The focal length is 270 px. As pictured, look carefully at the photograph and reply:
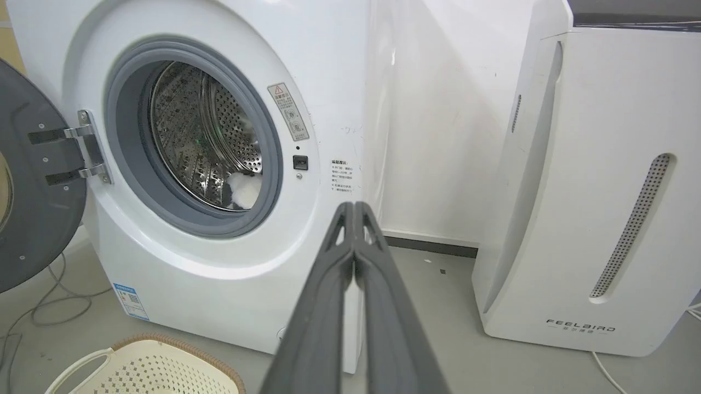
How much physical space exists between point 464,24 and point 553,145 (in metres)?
0.448

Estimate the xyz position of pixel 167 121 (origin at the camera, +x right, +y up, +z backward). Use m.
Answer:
(-0.395, 0.160, -0.577)

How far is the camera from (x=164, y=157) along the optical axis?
0.580 metres

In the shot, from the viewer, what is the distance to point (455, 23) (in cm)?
70.6

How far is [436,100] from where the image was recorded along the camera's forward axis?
2.601 feet

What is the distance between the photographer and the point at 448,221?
3.085 feet

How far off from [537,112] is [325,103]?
0.391 meters

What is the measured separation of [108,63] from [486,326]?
0.938 meters

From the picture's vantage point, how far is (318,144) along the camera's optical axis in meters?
0.370

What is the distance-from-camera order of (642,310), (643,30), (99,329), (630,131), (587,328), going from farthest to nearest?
(99,329) > (587,328) > (642,310) > (630,131) > (643,30)

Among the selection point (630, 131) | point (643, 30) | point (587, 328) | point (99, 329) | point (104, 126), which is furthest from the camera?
point (99, 329)

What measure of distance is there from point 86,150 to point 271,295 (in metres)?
0.443

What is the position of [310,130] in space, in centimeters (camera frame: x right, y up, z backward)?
(-5.5, 9.1, -38.4)

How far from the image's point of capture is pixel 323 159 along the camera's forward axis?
377mm

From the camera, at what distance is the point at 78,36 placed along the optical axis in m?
0.395

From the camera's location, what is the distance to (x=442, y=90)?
778 mm

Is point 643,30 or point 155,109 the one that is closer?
point 643,30

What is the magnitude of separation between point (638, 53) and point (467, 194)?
554mm

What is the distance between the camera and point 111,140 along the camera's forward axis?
1.563ft

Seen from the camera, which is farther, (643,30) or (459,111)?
(459,111)

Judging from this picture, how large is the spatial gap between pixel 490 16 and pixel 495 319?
76.3cm

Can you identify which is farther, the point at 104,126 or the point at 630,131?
the point at 104,126

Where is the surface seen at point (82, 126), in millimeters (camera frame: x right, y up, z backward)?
(-482, 124, -468)
